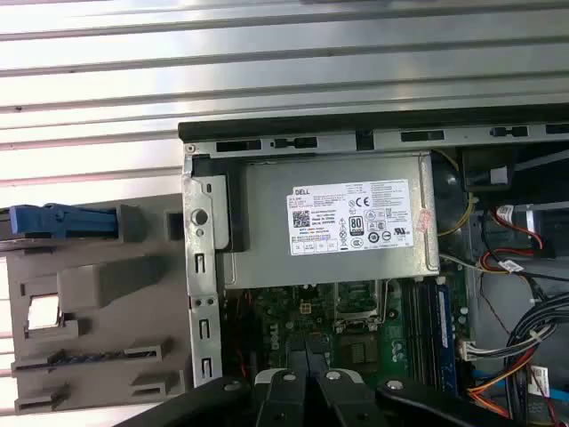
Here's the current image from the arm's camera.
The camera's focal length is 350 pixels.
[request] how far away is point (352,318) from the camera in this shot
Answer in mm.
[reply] Roughly 352 millimeters.
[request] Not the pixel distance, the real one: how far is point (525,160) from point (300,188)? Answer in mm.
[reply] Roughly 207 millimeters.
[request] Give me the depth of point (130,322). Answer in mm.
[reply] Roughly 364 millimeters.
